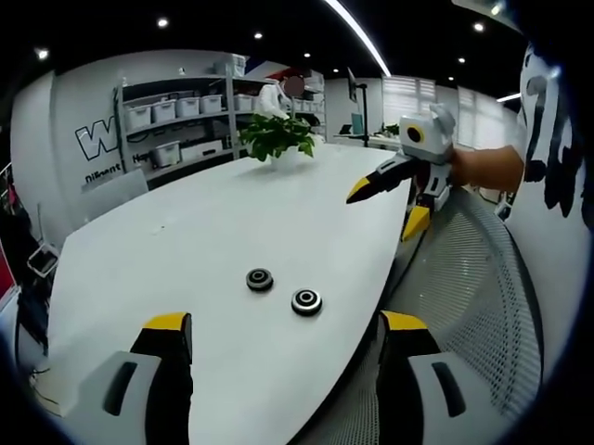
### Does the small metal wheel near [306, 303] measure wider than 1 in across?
Yep.

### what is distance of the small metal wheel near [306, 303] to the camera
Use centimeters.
25.8 cm.

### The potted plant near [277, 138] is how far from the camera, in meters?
0.845 m.

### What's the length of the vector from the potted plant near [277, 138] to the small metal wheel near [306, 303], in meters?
0.785 m.

